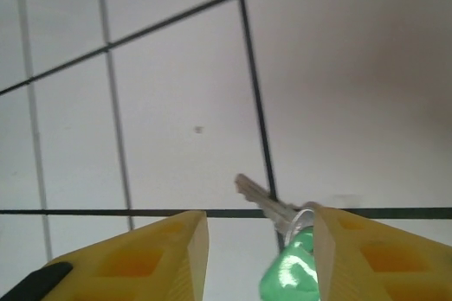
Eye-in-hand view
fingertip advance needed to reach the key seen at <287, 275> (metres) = 0.026
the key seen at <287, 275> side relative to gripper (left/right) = right
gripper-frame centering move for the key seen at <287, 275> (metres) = right 0.013 and down 0.056
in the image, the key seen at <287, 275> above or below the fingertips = below
